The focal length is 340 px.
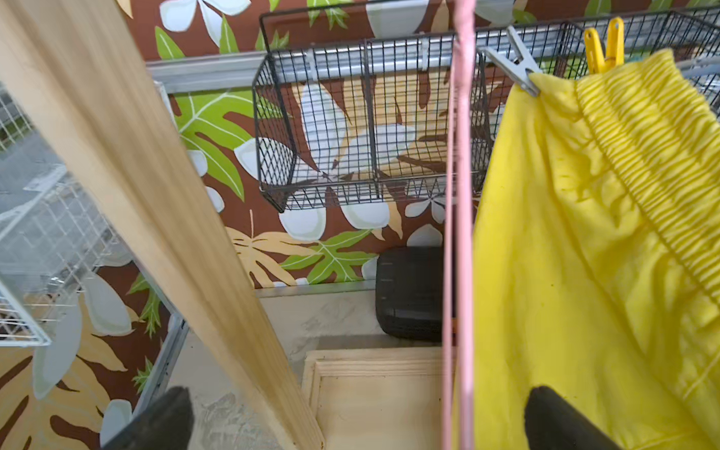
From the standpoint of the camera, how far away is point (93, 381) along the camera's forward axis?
1.611 ft

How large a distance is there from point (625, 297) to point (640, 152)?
7.4 centimetres

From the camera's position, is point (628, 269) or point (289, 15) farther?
point (289, 15)

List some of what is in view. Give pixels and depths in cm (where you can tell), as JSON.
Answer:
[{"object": "pale wooden rack post", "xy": [114, 147], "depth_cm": 12.3}, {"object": "black wire basket", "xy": [354, 122]}, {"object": "yellow gathered shorts", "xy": [644, 280], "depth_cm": 17.9}]

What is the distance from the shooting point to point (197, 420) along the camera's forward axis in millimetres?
507

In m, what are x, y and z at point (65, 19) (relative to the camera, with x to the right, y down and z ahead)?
(-0.091, -0.060, 0.105)

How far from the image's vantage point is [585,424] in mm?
78

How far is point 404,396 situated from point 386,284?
0.153 meters

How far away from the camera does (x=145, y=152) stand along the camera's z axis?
138 millimetres

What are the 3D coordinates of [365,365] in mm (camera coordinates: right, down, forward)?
(8, 189, 502)

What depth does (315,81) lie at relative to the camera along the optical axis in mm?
429

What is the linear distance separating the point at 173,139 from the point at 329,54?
0.273 meters

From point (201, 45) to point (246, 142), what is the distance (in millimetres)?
126

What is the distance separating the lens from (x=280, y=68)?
0.387 metres

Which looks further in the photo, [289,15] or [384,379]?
[384,379]

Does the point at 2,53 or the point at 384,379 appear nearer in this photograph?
the point at 2,53

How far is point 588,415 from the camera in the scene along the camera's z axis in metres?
0.232

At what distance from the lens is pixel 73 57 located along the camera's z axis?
0.107 meters
